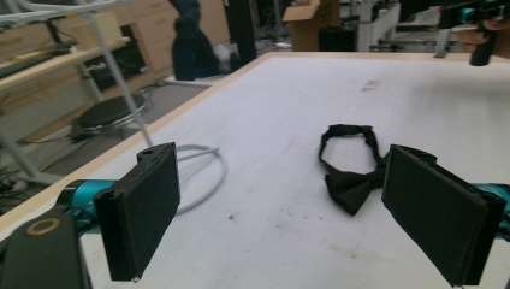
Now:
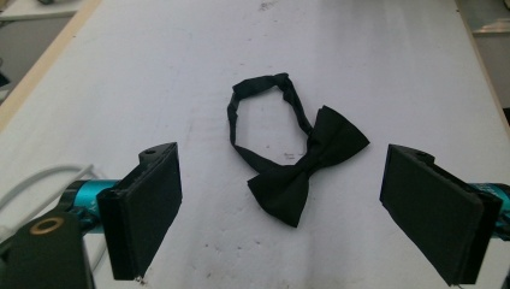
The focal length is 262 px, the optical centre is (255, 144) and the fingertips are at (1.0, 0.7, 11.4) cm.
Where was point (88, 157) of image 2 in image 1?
[216, 145]
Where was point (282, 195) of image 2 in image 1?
[346, 192]
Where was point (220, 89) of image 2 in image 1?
[318, 129]
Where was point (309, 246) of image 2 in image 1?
[360, 230]
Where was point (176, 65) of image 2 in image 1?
[290, 111]
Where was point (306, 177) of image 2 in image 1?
[370, 186]
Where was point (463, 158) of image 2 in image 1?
out of view
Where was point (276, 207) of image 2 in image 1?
[341, 198]
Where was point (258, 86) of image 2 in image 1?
[347, 130]
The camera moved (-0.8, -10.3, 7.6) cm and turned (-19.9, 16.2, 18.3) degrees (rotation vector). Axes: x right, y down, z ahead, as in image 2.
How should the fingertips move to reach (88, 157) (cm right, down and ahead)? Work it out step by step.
In image 1: (216, 145)
Lens distortion: small
Corrected for the turn = (216, 145) rotated by (19.9, -16.2, -18.3) degrees = (118, 75)
Parallax in y = 75 - 157 = -82 px
Pixels from centre = 75 - 144 = -69 px
Depth = (focal length × move down - pixels from centre × move ahead) / parallax = (262 × (-10.3) - (-69) × 7.6) / (-82) = (-2698.6 - (-524.4)) / (-82) = -2174.2 / (-82) = 26.5 cm
Right of the camera = (x - centre x) × depth / focal length = (88 - 255) × 26.5 / 262 = -16.9 cm
Down from the camera = (y - centre y) × depth / focal length = (157 - 144) × 26.5 / 262 = 1.3 cm
From the fingertips = (right, down, depth) - fingertips = (-16.9, 1.3, 26.5) - (1.0, 0.7, 11.4) = (-17.9, 0.6, 15.1) cm
Between the fingers? no
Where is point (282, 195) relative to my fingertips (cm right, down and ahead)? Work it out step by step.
In image 1: (346, 192)
Lens distortion: small
Corrected for the turn = (346, 192) rotated by (19.9, -16.2, -18.3) degrees = (265, 83)
Parallax in y = 83 - 195 = -112 px
Pixels from centre = 83 - 144 = -61 px
Depth = (focal length × move down - pixels from centre × move ahead) / parallax = (262 × (-10.3) - (-61) × 7.6) / (-112) = (-2698.6 - (-463.6)) / (-112) = -2235 / (-112) = 20.0 cm
Right of the camera = (x - centre x) × depth / focal length = (282 - 255) × 20.0 / 262 = 2.1 cm
Down from the camera = (y - centre y) × depth / focal length = (195 - 144) × 20.0 / 262 = 3.9 cm
From the fingertips = (right, down, depth) - fingertips = (2.1, 3.9, 20.0) - (1.0, 0.7, 11.4) = (1.1, 3.2, 8.6) cm
Between the fingers? no
